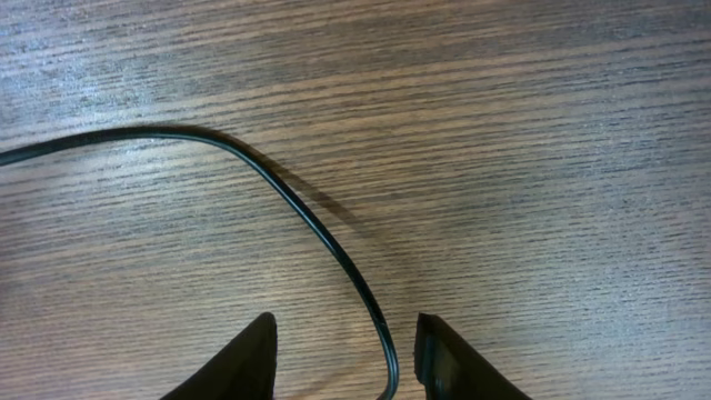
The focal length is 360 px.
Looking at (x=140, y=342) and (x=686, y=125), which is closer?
(x=686, y=125)

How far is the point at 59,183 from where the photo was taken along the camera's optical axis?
11.6 cm

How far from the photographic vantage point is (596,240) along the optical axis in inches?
4.71

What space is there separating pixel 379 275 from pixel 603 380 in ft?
0.321

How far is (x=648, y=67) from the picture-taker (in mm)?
104

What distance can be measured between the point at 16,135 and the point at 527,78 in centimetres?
15.7

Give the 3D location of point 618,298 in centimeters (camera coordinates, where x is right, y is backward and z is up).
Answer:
(9.4, -12.6, -3.5)

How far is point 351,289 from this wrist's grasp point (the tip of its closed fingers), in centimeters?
3.1

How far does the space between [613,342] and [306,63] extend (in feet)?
0.478

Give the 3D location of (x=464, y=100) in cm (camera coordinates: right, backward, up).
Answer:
(3.4, -10.7, 2.9)

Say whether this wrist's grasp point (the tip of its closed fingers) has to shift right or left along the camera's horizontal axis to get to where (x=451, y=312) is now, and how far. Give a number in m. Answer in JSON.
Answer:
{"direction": "right", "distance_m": 0.036}

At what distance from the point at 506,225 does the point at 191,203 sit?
0.339ft

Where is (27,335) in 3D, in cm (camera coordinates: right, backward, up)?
(-12.0, -13.2, -5.0)

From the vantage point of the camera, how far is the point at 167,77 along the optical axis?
0.347 feet

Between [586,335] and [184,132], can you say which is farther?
[586,335]

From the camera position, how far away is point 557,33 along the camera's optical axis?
0.102 metres

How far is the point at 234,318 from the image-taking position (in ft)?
0.424

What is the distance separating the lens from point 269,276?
0.124 m

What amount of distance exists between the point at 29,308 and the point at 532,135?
18.3cm

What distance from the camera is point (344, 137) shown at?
111 millimetres

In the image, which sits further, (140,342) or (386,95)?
(140,342)

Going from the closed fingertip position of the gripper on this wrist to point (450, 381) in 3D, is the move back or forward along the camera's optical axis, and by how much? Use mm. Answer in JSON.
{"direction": "back", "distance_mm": 24}

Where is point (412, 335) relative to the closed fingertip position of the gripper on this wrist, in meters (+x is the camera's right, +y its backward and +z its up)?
(0.022, -0.036, -0.015)

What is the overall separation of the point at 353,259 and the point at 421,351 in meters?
0.038

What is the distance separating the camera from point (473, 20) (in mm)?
101
